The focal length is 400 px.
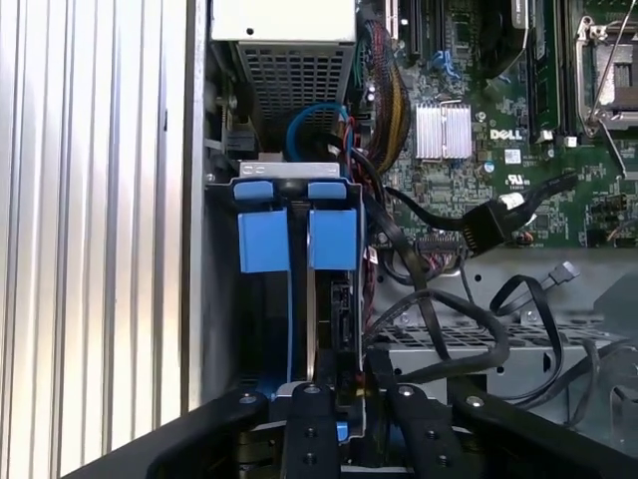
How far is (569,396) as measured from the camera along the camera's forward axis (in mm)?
218

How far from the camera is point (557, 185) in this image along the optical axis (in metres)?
0.309

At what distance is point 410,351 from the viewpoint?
0.747 ft

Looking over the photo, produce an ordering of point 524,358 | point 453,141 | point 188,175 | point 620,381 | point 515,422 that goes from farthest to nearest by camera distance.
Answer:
point 453,141 → point 524,358 → point 620,381 → point 188,175 → point 515,422

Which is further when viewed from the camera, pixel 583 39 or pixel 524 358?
pixel 583 39

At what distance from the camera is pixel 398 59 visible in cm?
31.6

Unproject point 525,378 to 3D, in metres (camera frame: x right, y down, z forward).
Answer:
(0.120, 0.078, 0.228)

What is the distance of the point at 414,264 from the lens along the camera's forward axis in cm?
20.3

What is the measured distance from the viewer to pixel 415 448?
8.1 centimetres

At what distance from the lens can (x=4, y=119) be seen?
0.327 m

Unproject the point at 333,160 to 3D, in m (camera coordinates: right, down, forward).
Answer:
(0.008, -0.050, 0.236)

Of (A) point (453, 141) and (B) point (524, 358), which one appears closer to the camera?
(B) point (524, 358)

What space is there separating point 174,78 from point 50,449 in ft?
1.056

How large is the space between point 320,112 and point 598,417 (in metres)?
0.225

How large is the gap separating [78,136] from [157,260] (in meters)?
0.125

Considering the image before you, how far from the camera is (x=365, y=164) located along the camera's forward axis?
23.3 centimetres

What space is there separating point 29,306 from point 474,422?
35.6 centimetres

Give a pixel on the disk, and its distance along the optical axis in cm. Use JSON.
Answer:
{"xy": [334, 300], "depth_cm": 17.7}
